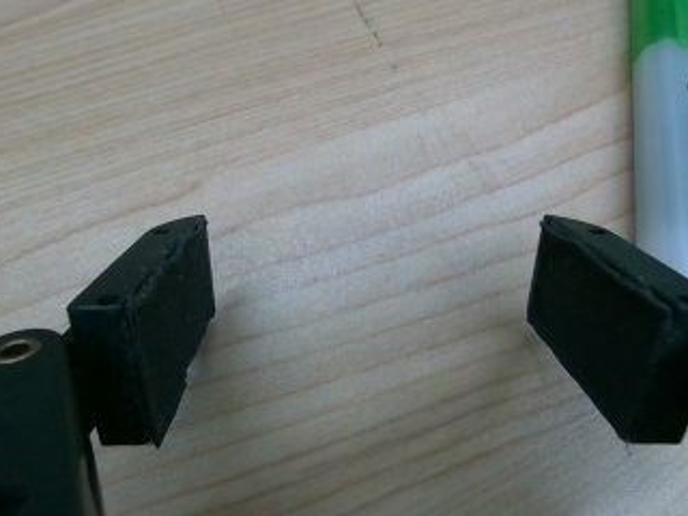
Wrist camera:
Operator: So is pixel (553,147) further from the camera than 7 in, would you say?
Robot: no
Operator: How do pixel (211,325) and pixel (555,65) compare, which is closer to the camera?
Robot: pixel (211,325)
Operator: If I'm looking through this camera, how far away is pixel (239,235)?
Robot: roughly 4.6 in
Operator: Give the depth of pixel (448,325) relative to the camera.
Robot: roughly 4.3 in
